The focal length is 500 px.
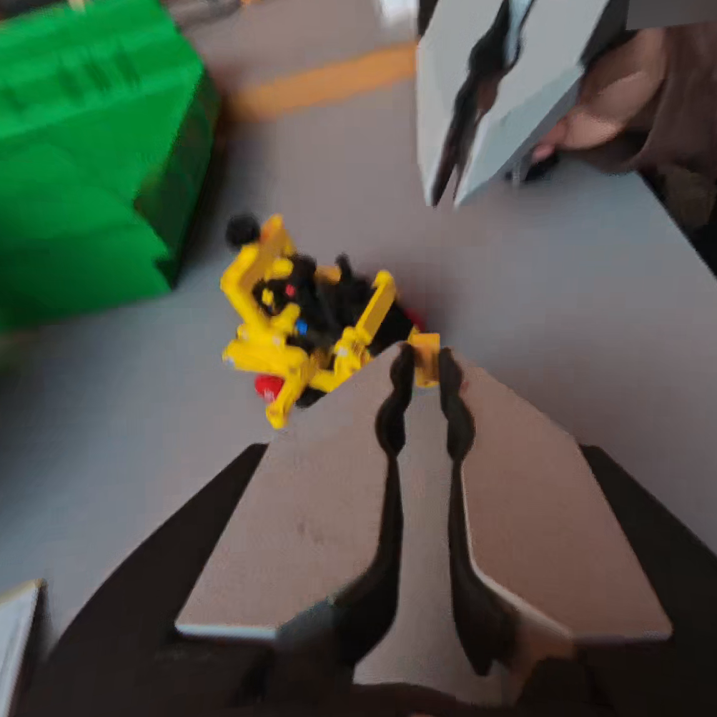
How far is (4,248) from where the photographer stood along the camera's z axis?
0.990 ft

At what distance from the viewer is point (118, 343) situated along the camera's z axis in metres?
0.314

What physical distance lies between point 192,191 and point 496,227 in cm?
19.3

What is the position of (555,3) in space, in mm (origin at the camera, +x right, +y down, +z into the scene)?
(74, -129, 186)

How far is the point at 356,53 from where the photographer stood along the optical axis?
1.409ft

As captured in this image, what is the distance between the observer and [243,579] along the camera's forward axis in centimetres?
7.1

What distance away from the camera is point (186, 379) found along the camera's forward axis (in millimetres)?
277

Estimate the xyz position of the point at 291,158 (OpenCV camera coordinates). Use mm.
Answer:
(-45, -147, 401)

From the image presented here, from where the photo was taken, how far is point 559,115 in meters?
0.183

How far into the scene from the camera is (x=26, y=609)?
0.692 ft

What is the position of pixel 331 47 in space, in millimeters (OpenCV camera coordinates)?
(-16, -257, 450)

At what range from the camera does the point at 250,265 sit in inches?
7.91

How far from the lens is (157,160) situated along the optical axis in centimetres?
33.2

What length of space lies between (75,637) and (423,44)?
208 mm
